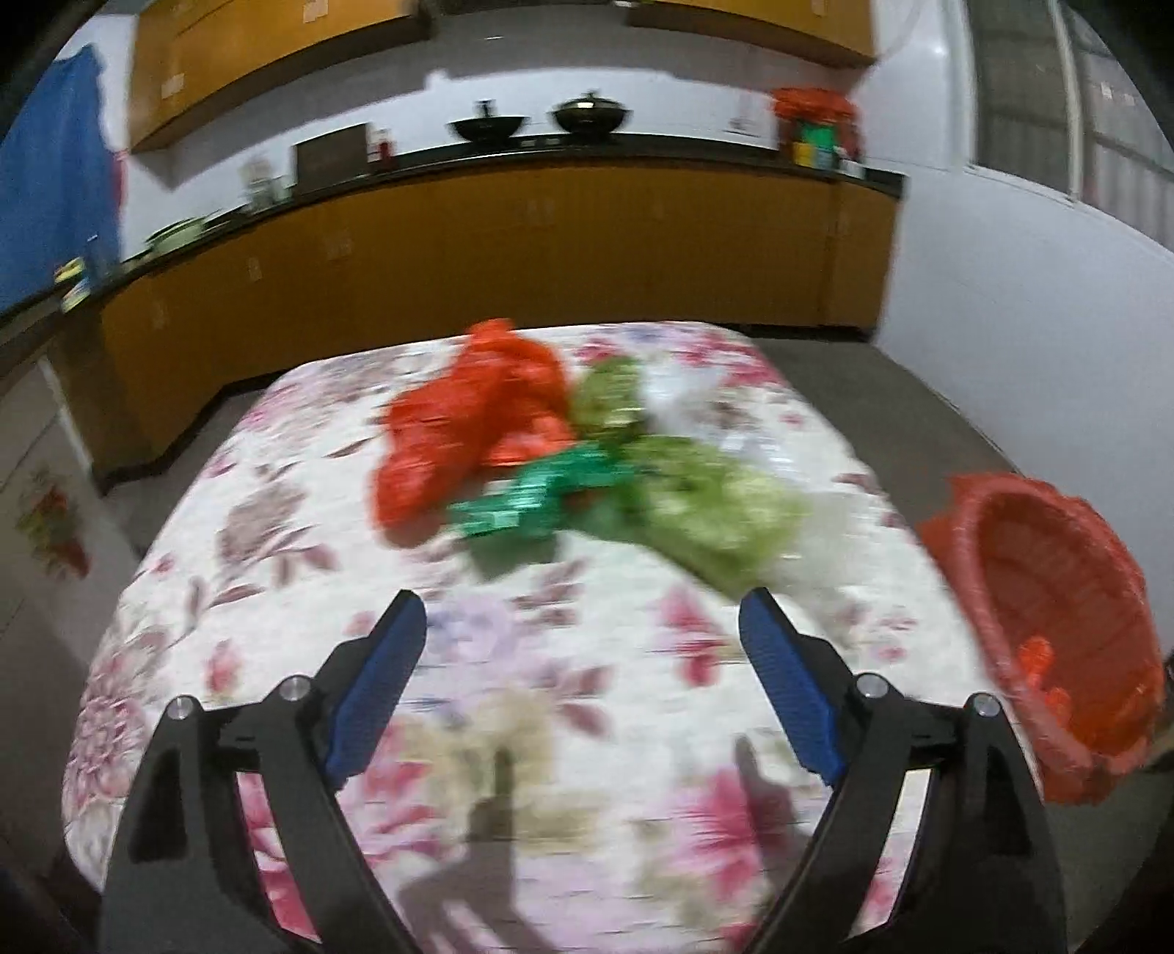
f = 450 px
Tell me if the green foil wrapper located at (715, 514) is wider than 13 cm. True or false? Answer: False.
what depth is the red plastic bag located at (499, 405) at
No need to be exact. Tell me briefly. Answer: The distance between the lens and the red plastic bag located at (499, 405) is 28 cm.
